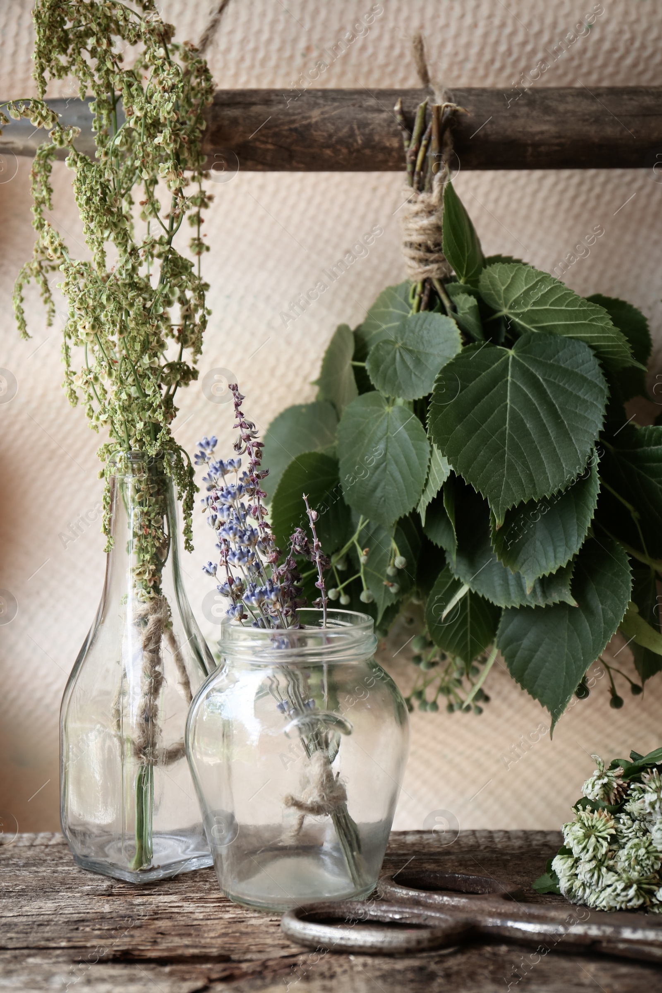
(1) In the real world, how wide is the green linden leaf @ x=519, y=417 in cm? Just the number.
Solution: 8.1
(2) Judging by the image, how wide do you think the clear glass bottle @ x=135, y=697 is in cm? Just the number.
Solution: 5.6
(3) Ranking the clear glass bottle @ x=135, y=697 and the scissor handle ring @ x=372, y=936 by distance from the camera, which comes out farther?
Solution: clear glass bottle
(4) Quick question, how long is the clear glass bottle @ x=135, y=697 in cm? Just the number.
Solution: 18.9
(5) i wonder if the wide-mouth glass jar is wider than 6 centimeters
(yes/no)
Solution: Yes.
